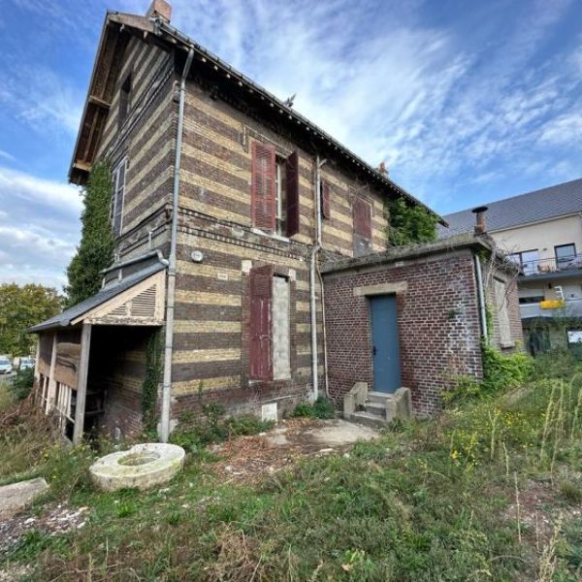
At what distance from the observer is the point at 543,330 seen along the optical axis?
12594 millimetres

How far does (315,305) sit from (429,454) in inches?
227

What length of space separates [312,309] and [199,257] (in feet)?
12.4

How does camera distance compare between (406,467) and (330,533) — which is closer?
(330,533)

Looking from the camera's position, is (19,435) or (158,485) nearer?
(158,485)

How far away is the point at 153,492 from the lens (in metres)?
4.26

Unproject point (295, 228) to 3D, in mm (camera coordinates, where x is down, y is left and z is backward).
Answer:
(-1699, -119, -9008)

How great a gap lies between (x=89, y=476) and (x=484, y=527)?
468cm

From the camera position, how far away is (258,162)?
8523 millimetres

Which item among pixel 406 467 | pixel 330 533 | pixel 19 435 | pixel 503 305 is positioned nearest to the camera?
pixel 330 533

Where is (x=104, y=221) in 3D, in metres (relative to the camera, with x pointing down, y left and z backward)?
(-2.11, 5.68, -10.09)

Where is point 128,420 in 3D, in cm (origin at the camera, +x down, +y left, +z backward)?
(280, 351, -716)

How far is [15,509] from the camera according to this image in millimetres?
3854

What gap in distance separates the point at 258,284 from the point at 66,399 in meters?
4.79

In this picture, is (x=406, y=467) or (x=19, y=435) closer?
(x=406, y=467)

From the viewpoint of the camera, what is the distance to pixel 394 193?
13023 mm

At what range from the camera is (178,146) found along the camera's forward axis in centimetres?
697

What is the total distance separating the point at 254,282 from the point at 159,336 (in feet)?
8.02

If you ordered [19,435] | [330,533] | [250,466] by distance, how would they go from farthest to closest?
[19,435] > [250,466] > [330,533]

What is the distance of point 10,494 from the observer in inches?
165

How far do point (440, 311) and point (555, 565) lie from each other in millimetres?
5596

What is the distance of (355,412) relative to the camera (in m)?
8.31

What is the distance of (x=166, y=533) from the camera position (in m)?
2.97
